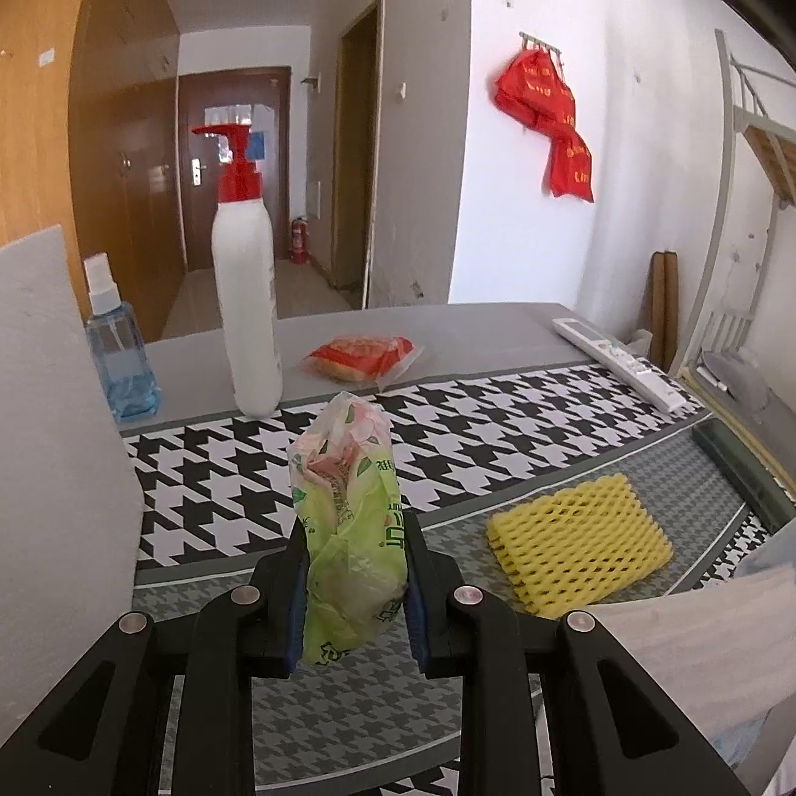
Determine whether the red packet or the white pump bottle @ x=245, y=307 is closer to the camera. the white pump bottle
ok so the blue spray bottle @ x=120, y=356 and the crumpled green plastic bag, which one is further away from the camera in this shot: the blue spray bottle
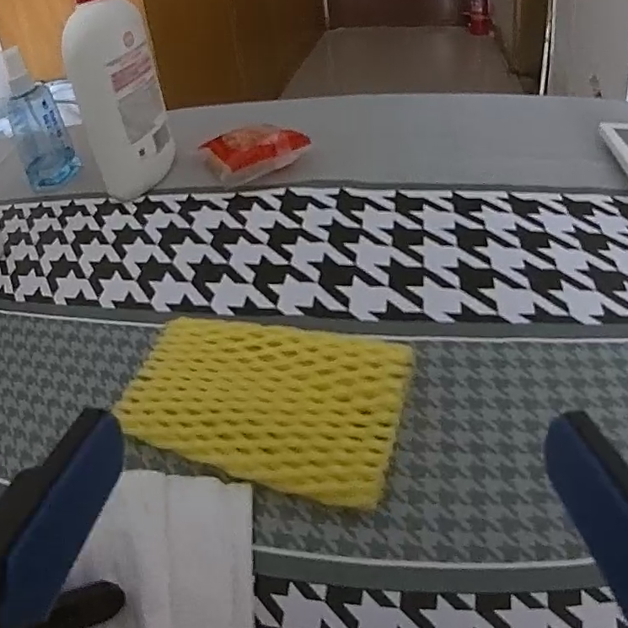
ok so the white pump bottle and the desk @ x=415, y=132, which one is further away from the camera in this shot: the desk
